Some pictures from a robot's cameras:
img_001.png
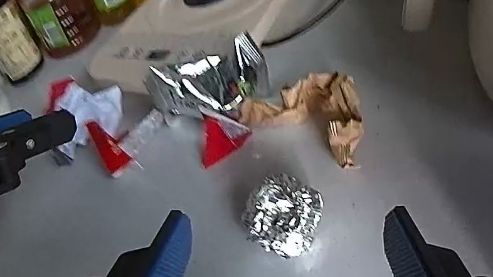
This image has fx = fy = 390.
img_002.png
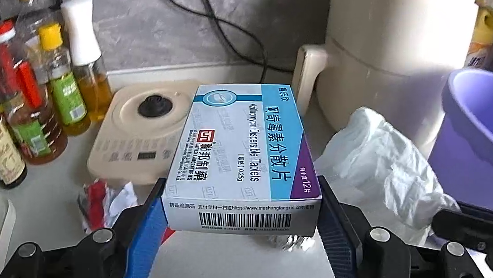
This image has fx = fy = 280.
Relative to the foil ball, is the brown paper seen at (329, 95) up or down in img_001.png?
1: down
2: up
2

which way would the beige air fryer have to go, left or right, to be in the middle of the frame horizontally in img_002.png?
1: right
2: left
2

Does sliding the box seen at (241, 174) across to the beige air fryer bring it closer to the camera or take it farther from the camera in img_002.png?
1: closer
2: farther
2

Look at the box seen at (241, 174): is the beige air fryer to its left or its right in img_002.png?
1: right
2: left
1

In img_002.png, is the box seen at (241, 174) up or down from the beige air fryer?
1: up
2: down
2

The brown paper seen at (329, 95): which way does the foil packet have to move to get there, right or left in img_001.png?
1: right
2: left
1

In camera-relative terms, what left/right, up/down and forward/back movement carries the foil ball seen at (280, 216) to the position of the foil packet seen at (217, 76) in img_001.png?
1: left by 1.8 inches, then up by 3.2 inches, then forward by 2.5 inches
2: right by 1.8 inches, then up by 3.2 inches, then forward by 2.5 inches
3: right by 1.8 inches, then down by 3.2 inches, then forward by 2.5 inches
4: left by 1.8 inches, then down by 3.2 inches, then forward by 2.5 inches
1

